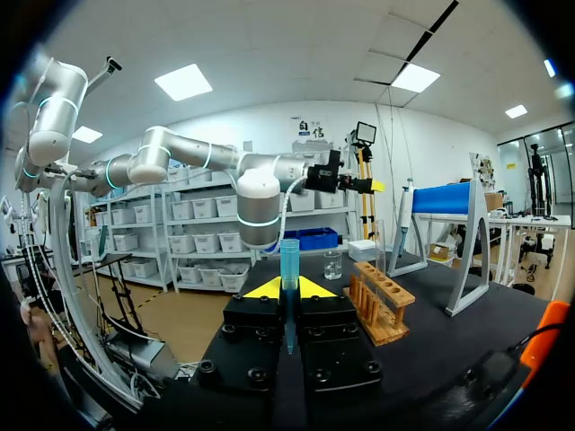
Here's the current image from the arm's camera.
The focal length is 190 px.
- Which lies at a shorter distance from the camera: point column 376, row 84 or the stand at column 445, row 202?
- the stand at column 445, row 202
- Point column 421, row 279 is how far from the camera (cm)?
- 43.8 cm
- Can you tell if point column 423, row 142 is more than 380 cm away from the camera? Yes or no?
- no
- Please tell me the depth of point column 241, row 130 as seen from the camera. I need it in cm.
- 258.4 cm
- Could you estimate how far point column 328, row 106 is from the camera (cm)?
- 259.9 cm
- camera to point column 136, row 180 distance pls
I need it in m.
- 0.460 m
